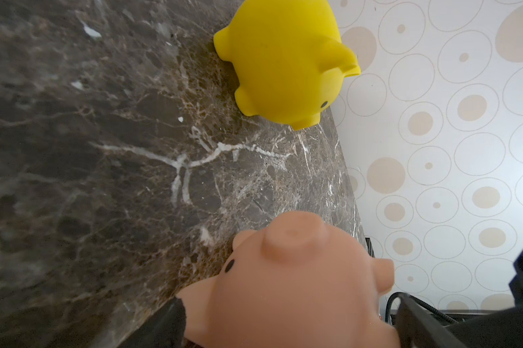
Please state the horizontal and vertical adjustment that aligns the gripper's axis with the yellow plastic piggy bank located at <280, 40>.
left: 0.007 m, then up: 0.102 m

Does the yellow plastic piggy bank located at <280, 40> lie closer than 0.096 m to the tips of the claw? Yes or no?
no

